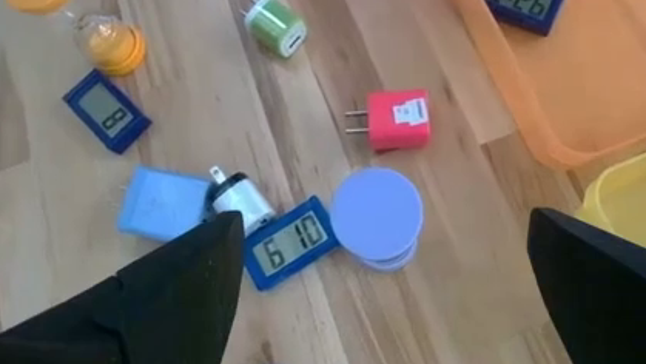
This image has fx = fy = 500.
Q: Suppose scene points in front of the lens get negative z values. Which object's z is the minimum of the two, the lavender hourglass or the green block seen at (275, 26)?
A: the green block
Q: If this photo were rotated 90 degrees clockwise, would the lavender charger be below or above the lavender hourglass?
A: above
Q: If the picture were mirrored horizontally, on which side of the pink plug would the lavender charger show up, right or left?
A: right
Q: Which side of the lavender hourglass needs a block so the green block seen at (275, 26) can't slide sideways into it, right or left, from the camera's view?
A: left
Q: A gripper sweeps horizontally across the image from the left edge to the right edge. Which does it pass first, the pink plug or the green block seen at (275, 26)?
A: the green block
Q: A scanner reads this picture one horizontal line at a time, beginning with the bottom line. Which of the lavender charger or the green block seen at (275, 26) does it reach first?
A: the lavender charger
